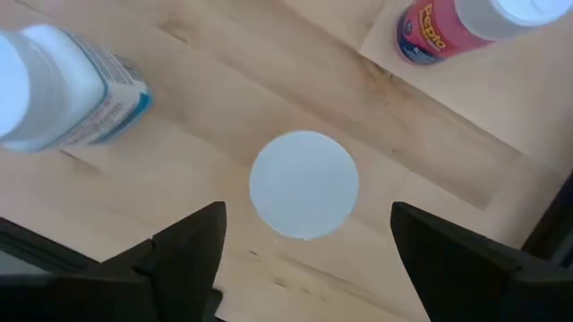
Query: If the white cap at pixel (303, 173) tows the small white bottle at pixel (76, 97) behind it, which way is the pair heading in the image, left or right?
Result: right
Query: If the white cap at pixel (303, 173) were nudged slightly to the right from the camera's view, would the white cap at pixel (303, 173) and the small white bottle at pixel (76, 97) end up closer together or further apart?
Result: further apart
